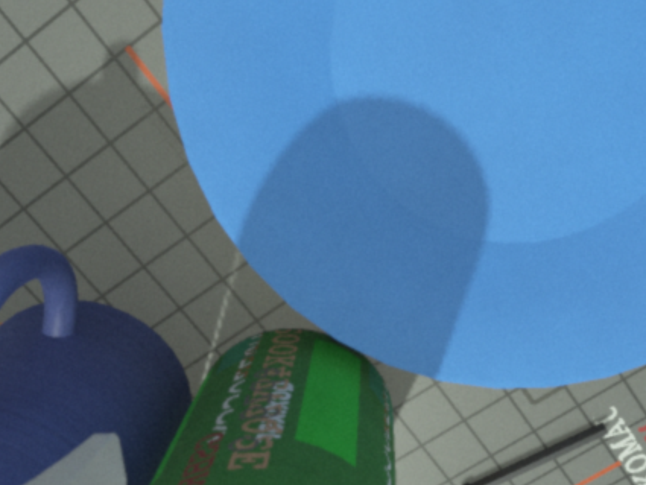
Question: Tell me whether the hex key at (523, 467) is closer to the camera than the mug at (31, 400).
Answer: No.

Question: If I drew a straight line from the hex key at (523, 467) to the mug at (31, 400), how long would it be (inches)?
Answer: 6.9 in.

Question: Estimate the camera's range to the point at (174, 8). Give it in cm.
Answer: 18.5 cm.

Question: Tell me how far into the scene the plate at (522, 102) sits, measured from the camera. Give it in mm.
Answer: 201 mm.

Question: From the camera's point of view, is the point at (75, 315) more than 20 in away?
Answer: No.

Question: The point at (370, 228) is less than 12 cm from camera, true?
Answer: No.

